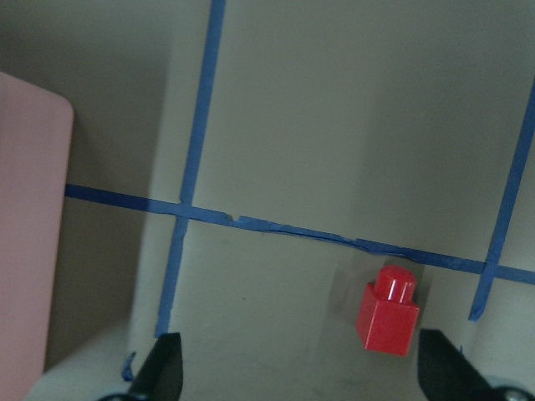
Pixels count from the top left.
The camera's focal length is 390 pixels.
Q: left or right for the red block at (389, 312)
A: Right, as far as I can tell.
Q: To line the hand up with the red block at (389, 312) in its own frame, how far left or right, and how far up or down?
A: Shift 2.8 in to the right and 1.2 in down.
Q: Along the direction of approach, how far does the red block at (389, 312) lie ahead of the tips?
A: 4.1 in in the pointing direction.
